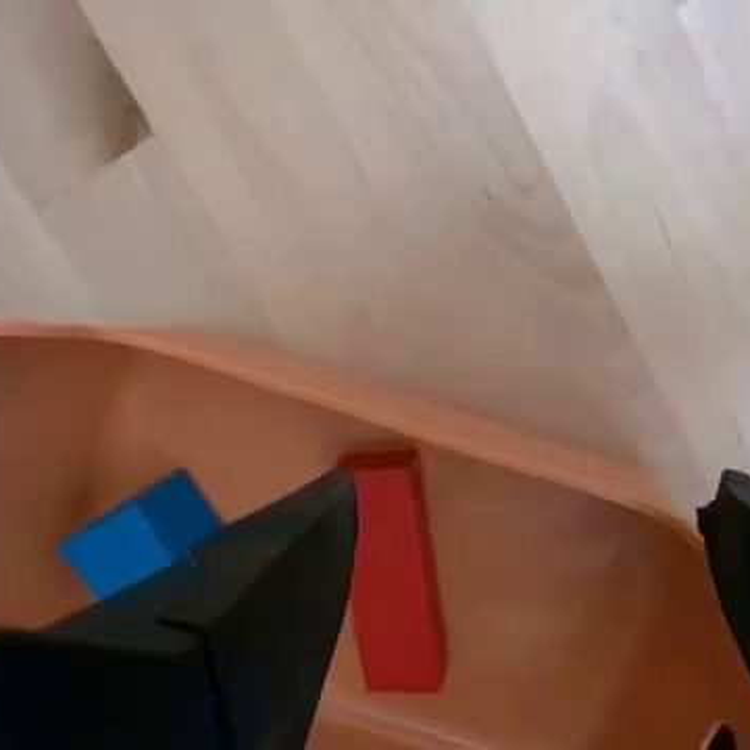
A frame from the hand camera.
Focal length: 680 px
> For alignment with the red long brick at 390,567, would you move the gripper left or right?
Horizontally, the red long brick at 390,567 is offset from the gripper to the left.
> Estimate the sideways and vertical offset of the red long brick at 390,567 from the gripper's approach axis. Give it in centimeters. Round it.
Aligning the claw with the red long brick at 390,567 in the end effector's frame takes 4 cm to the left and 7 cm down.
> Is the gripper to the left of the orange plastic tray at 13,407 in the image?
no
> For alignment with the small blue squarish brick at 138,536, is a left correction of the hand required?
yes
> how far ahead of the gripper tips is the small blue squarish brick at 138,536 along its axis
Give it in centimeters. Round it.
In the pointing direction, the distance still to close between the jaws and the small blue squarish brick at 138,536 is 7 cm.
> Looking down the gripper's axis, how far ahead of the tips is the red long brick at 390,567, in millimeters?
The approach-axis offset between the TCP and the red long brick at 390,567 is 75 mm.
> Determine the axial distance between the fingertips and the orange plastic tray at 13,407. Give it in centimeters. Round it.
The approach-axis offset between the TCP and the orange plastic tray at 13,407 is 6 cm.
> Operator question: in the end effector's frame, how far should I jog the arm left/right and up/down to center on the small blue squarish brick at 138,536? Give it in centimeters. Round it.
In gripper coordinates, pointing the fingers straight at the small blue squarish brick at 138,536 calls for a shift of 11 cm to the left and 5 cm down.
